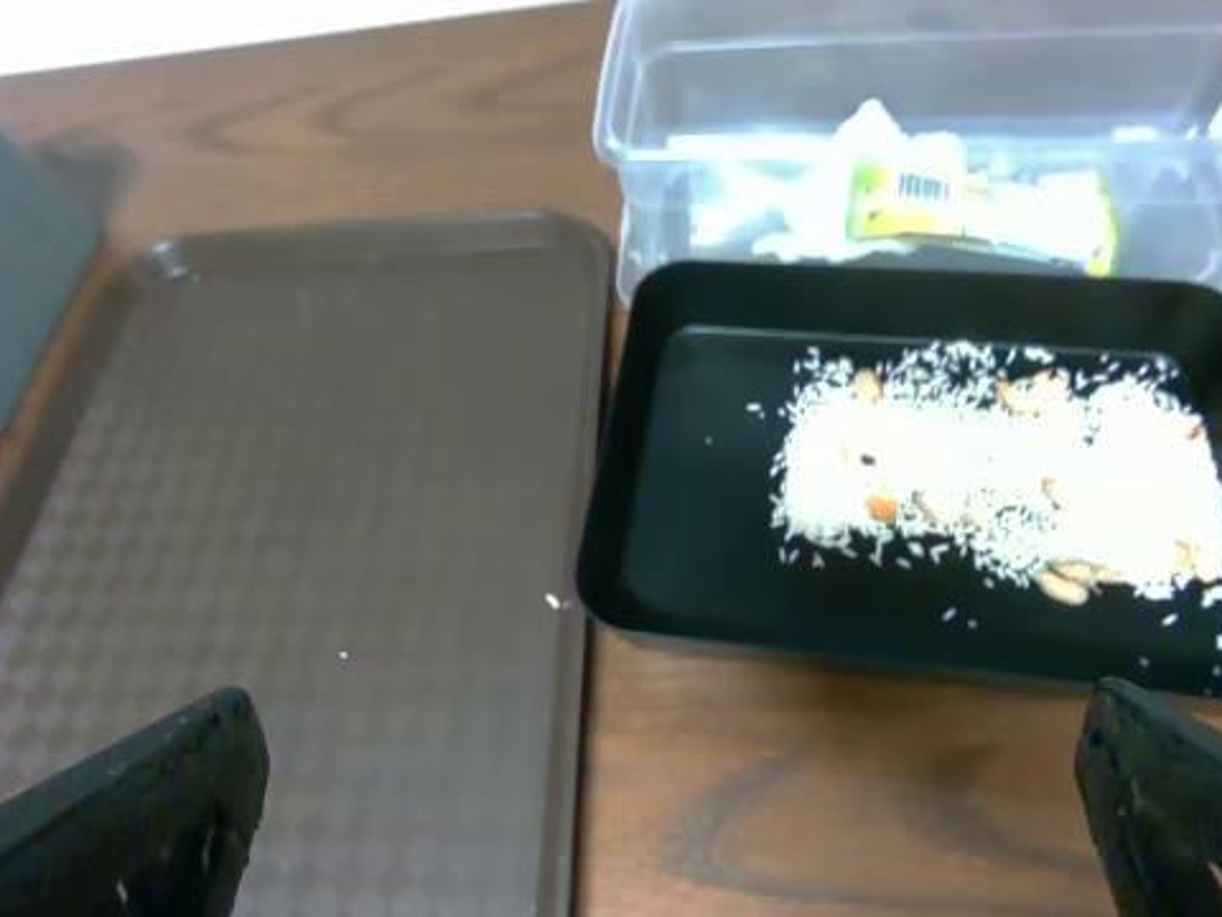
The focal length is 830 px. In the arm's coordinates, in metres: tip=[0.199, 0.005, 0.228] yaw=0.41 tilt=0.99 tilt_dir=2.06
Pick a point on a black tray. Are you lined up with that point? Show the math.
Black tray: pixel (681, 574)
Spot straight below the gripper: (736, 900)
Gap right in the picture ≈ -0.018 m
Gap up in the picture ≈ 0.127 m
Picture right, in the arm's axes = (cos(yaw), sin(yaw)) = (cos(0.41), sin(0.41)) = (0.917, 0.399)
Picture up, in the arm's axes = (-sin(yaw), cos(yaw)) = (-0.399, 0.917)
Move = gap right × picture right + gap up × picture up = -0.018 × (0.917, 0.399) + 0.127 × (-0.399, 0.917) = (-0.067, 0.109) m
Goal = tip + move = (0.199, 0.005) + (-0.067, 0.109) = (0.132, 0.114) m
Distance to move = √((-0.067)² + 0.109²) = 0.128 m
Lined up (within 0.02 m)? 0.128 ≥ 0.02, so no
